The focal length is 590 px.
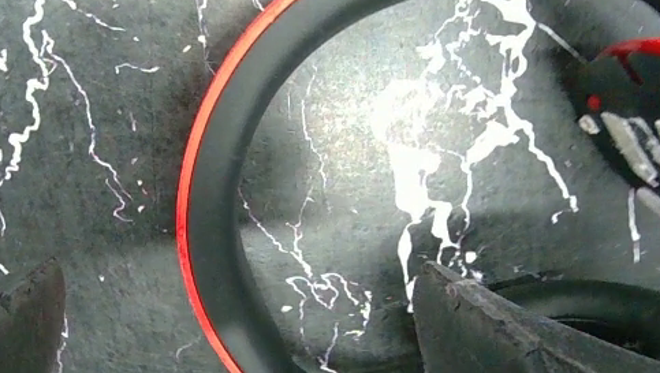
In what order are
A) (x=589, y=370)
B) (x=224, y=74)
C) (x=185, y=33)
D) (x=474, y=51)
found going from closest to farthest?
(x=589, y=370) < (x=224, y=74) < (x=185, y=33) < (x=474, y=51)

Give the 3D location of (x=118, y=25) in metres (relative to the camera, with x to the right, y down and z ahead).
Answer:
(-0.064, -0.049, 0.173)

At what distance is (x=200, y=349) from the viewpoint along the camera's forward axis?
0.216 meters

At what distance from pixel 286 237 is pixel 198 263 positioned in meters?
0.046

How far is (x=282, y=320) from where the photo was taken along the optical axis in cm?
22.0

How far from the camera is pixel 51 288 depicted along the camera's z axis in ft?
0.426

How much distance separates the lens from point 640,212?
9.63 inches

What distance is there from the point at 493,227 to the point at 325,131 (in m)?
0.076

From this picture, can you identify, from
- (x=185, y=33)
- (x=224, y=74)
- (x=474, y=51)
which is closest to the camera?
(x=224, y=74)

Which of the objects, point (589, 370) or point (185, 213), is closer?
point (589, 370)

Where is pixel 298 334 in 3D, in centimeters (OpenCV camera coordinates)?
(-1.2, 5.6, 22.4)

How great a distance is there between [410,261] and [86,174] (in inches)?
4.75

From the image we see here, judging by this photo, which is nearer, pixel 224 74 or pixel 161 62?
pixel 224 74

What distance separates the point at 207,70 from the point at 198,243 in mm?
56

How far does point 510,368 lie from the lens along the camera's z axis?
9.8cm

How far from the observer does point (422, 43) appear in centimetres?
20.0

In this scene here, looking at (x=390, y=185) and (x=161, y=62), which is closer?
(x=161, y=62)

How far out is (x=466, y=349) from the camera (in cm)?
11.6

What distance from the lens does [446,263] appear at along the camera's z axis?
230 millimetres

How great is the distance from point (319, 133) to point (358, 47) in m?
0.030

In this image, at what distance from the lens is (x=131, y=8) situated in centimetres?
17.3

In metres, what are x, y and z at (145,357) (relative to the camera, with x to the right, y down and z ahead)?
(-0.068, 0.064, 0.211)

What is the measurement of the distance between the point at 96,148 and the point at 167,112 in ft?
0.084
